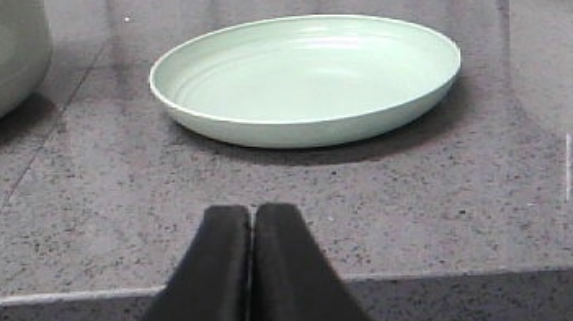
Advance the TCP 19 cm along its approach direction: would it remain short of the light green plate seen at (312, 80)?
Yes
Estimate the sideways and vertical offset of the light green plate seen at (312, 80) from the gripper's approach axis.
4.5 cm to the right, 13.5 cm down
